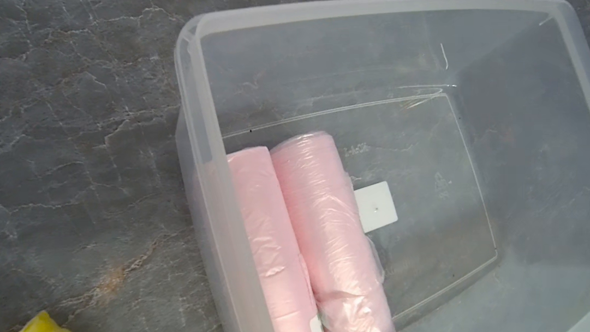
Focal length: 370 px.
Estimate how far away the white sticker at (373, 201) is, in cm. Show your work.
Actual span ≈ 3.0 cm
Edge pixels: (369, 186), (381, 226)
Apparent span = √((381 − 369)² + (226 − 186)²) = 42 px
Depth = focal length × actual span ÷ apparent span = 370 × 3.0 ÷ 42 = 26.4 cm
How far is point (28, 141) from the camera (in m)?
0.195
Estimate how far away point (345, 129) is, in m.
0.282
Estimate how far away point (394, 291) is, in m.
0.277
